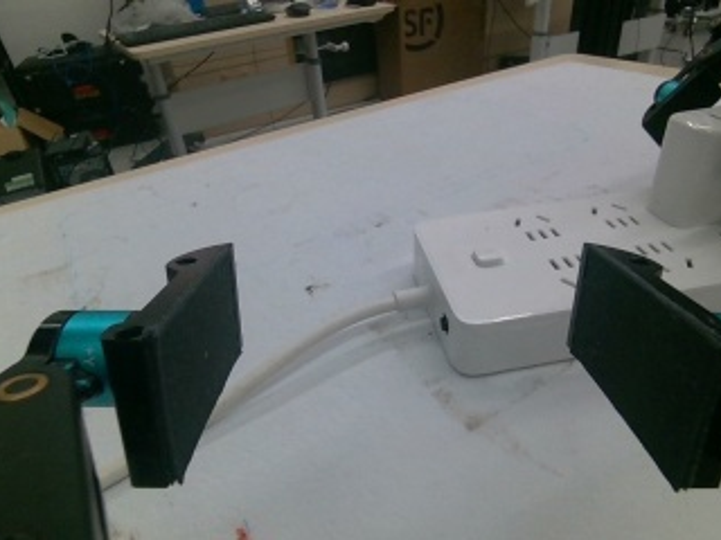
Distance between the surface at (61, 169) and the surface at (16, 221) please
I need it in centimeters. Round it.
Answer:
134 cm
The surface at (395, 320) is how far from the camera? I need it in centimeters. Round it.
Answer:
24 cm
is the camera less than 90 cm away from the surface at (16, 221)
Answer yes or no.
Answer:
yes
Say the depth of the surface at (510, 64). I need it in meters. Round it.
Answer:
2.81 m
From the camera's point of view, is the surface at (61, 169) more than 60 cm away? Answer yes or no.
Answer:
yes
